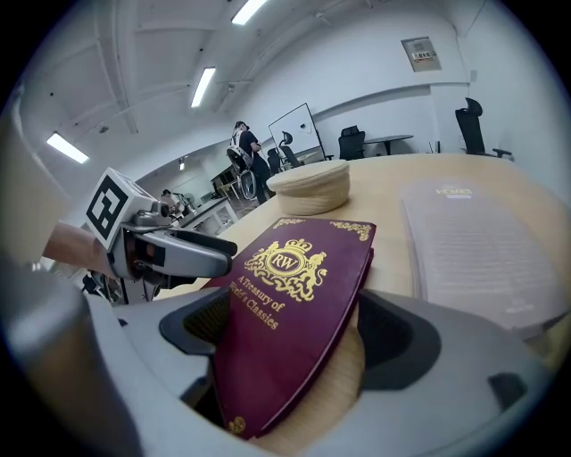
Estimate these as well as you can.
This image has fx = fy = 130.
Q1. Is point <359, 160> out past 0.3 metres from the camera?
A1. yes

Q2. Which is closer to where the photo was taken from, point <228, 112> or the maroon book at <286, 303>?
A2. maroon book at <286, 303>

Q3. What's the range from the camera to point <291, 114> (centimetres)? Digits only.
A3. 231.2

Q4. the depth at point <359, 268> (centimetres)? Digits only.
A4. 9.8

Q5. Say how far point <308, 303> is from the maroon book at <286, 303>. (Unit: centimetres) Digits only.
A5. 1.7

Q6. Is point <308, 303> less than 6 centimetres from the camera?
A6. no

